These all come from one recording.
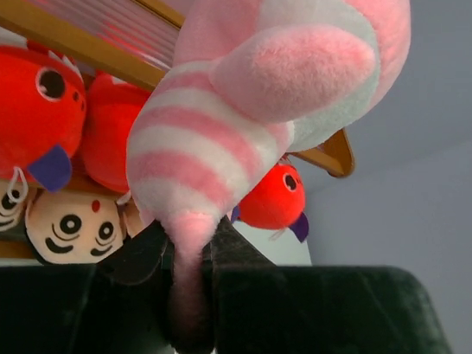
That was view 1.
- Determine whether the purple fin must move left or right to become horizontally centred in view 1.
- Right.
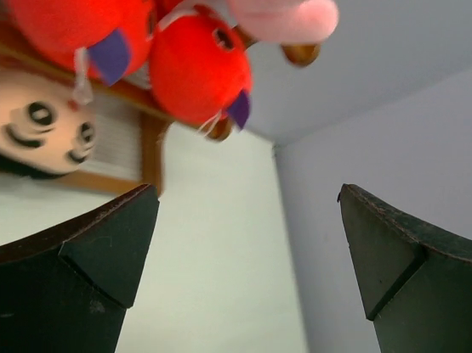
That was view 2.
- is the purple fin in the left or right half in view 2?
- Left.
